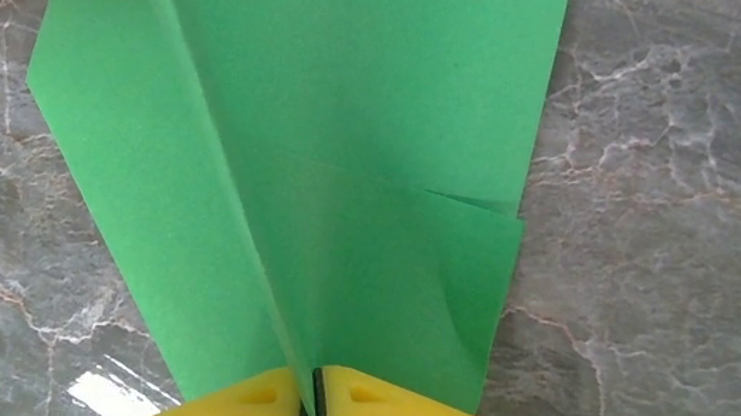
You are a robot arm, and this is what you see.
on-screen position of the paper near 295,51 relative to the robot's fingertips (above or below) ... above
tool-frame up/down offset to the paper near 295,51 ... up 5.0 cm
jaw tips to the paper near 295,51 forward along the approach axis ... 3.1 cm
